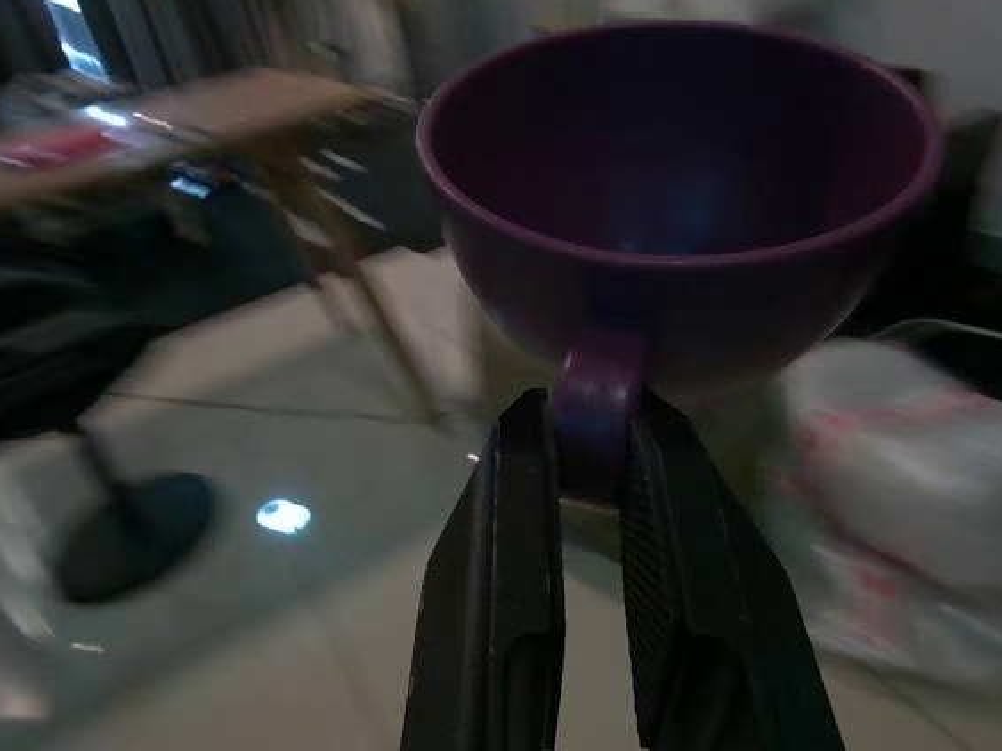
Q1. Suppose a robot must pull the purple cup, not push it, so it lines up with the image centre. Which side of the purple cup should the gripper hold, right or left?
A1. left

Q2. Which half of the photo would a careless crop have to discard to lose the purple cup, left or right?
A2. right

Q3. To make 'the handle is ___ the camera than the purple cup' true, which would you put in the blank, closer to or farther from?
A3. closer to

